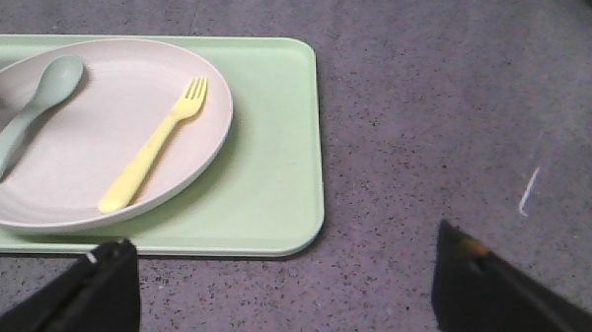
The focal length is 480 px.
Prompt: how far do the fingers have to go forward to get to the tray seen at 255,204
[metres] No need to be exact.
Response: 0.22 metres

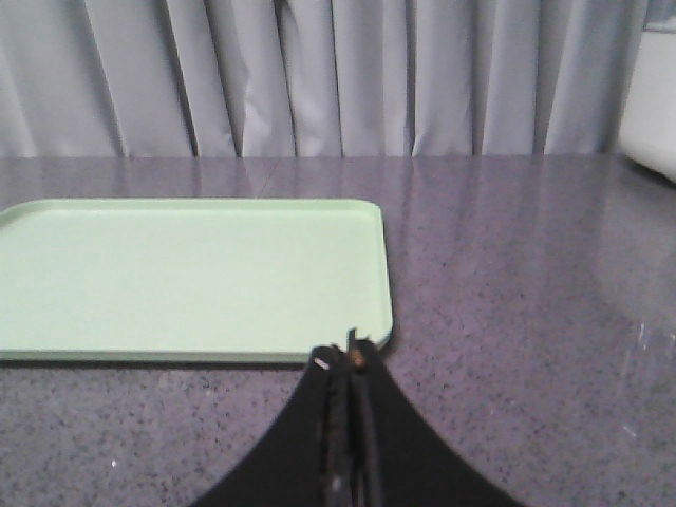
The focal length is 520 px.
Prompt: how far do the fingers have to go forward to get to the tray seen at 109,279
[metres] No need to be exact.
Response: 0.27 metres

